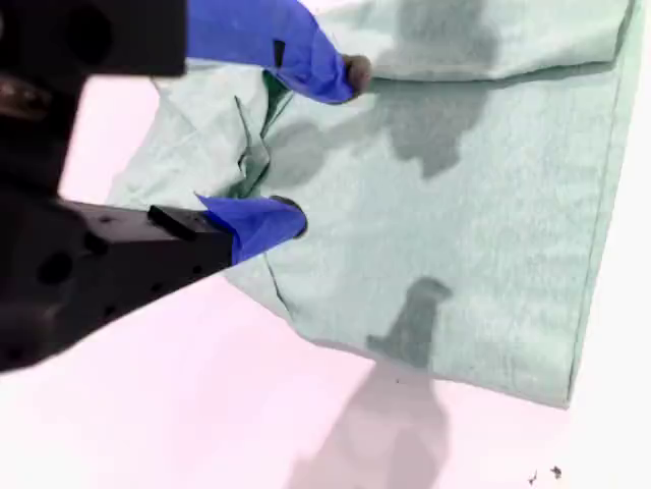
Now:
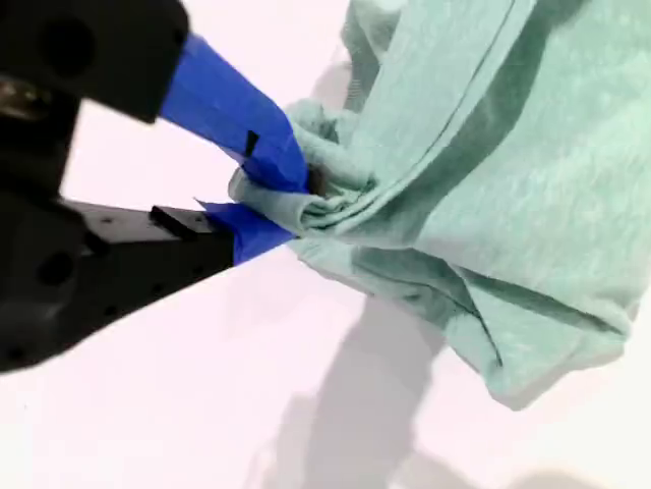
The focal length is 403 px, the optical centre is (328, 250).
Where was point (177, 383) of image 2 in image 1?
[86, 451]
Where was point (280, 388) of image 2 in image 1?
[162, 415]
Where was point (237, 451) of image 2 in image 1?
out of view
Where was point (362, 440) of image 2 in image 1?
[215, 429]
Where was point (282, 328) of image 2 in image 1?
[164, 364]
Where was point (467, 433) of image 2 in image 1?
[276, 390]
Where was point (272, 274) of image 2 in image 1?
[159, 326]
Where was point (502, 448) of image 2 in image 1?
[296, 391]
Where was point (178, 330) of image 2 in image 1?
[91, 401]
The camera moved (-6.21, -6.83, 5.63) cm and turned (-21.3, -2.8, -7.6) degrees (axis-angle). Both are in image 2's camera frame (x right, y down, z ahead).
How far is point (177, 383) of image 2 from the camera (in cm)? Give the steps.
Same point in image 1: (86, 451)
Lens distortion: small
Corrected for the turn = (86, 451) rotated by (21.3, 2.8, 7.6) degrees = (120, 257)
Disparity in y = 257 - 383 = -126 px
Pixels from centre = 257 - 250 = 7 px
Depth = (focal length * move down - pixels from centre * move ahead) / disparity = (403 * (-6.83) - 7 * 5.63) / (-126) = (-2752.49 - 39.41) / (-126) = -2791.9 / (-126) = 22.2 cm
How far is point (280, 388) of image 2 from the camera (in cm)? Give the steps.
Same point in image 1: (162, 415)
Lens distortion: small
Corrected for the turn = (162, 415) rotated by (21.3, 2.8, 7.6) degrees = (186, 236)
Disparity in y = 236 - 388 = -152 px
Pixels from centre = 236 - 250 = -14 px
Depth = (focal length * move down - pixels from centre * move ahead) / disparity = (403 * (-6.83) - (-14) * 5.63) / (-152) = (-2752.49 - (-78.82)) / (-152) = -2673.67 / (-152) = 17.6 cm
